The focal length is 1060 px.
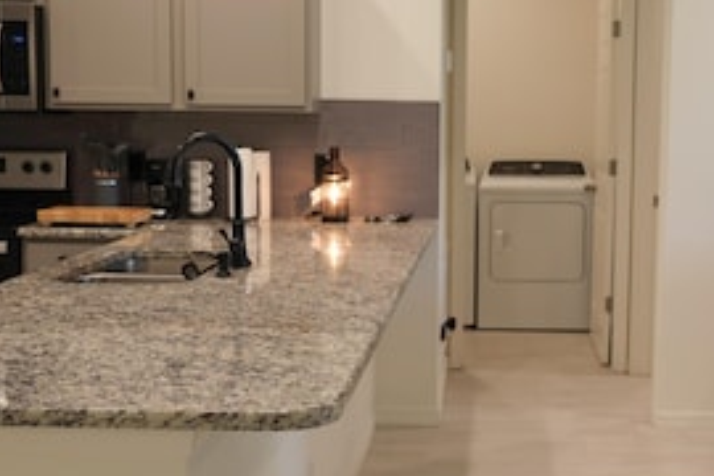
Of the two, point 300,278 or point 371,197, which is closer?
point 300,278

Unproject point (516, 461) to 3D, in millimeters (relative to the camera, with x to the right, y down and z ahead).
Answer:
(622, 864, 4083)

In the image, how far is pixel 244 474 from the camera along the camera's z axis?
2096 mm

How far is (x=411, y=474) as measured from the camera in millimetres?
3961

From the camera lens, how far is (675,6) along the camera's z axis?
425 centimetres

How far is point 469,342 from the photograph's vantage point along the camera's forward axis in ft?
20.4

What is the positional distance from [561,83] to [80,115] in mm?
3526

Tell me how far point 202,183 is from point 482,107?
3.18 meters

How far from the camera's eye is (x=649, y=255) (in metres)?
5.13

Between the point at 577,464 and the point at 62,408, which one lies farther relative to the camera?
the point at 577,464

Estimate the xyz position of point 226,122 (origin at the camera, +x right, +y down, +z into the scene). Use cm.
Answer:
(-54, -48, 457)

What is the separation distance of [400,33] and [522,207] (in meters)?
2.27

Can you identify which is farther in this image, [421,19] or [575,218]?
[575,218]

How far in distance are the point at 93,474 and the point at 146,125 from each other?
10.0 ft

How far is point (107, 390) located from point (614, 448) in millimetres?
2932

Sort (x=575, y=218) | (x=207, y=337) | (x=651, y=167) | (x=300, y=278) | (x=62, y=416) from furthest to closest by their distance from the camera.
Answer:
(x=575, y=218), (x=651, y=167), (x=300, y=278), (x=207, y=337), (x=62, y=416)

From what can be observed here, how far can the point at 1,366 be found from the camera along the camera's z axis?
6.33 ft

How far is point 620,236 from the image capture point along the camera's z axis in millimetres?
5475

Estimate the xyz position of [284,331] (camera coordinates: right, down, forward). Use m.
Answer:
(-0.14, 0.19, 2.17)

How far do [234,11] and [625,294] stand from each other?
250cm

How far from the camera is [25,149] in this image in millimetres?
4607

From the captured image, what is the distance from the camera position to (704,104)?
427 centimetres

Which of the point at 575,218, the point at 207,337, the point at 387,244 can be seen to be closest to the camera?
the point at 207,337
